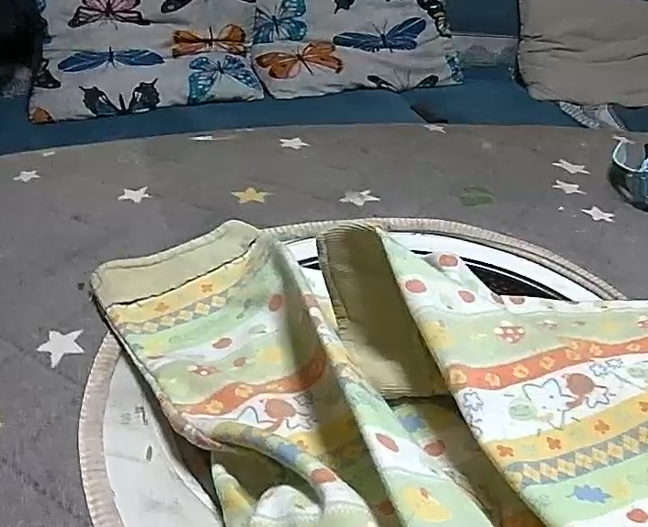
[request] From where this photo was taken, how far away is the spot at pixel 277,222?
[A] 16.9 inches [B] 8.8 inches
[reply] [A]
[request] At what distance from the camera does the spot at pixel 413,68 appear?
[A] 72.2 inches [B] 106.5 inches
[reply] [A]
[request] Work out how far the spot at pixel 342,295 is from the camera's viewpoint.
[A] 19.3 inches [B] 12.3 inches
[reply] [B]
